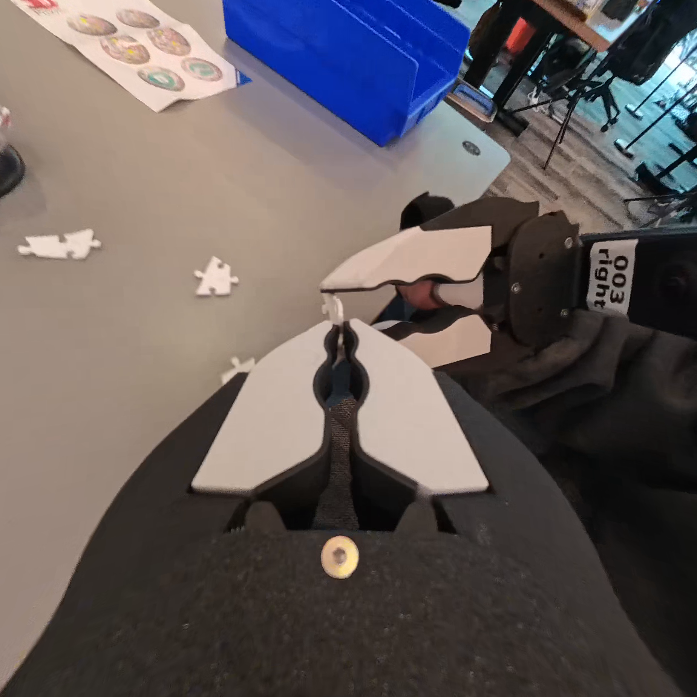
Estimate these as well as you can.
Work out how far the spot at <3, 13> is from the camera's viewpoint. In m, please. 0.300 m
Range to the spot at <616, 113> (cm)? 301.6 cm
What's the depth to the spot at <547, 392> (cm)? 25.8 cm
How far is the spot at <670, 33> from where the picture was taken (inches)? 90.8 in
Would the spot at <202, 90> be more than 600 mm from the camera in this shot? nope
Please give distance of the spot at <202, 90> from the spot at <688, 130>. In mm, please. 5452 mm
